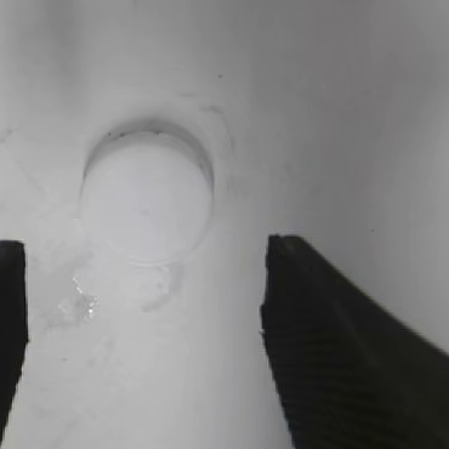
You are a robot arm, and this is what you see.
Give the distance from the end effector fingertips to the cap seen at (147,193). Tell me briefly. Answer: The gap between the jaw tips and the cap seen at (147,193) is about 47 mm.
